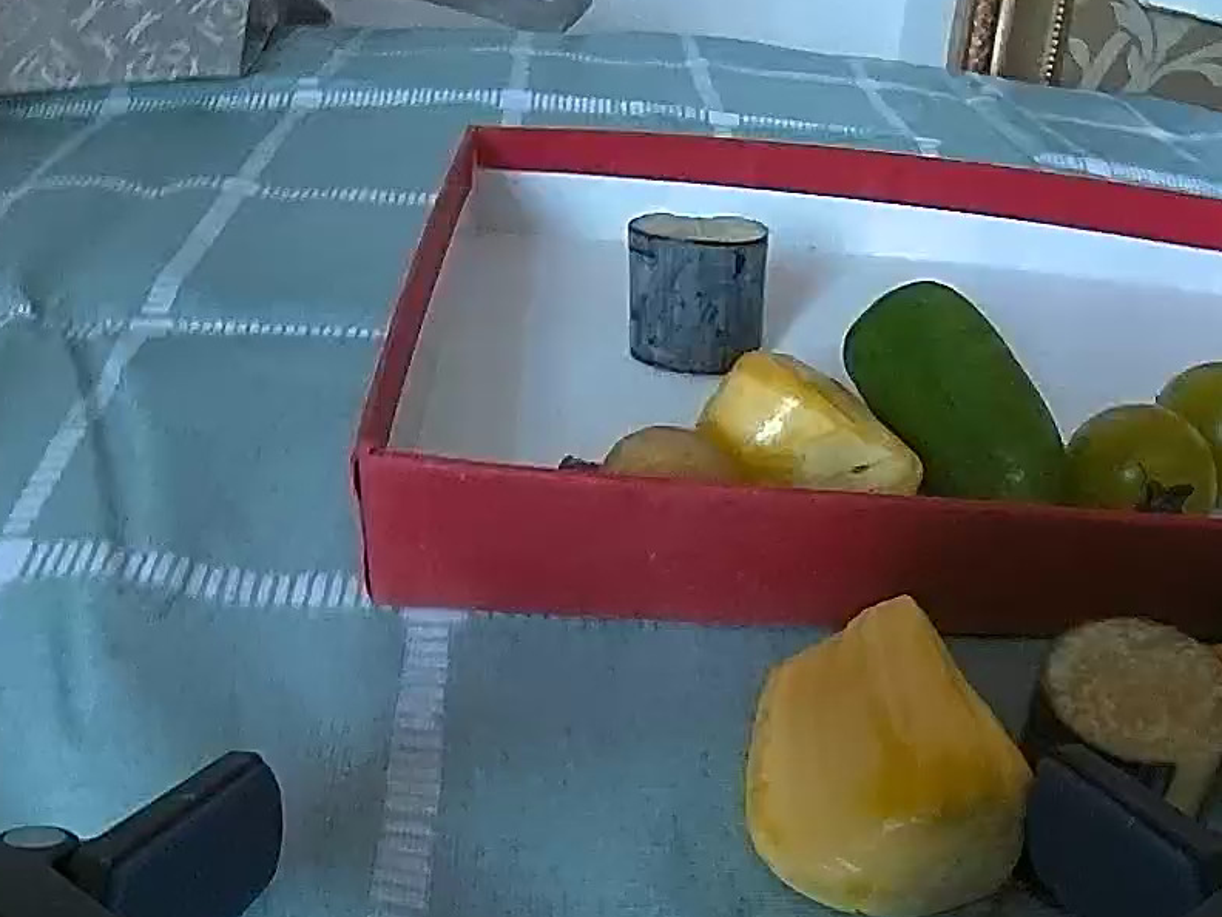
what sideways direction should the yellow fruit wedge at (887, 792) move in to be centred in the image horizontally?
left

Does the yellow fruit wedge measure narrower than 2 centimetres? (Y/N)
N

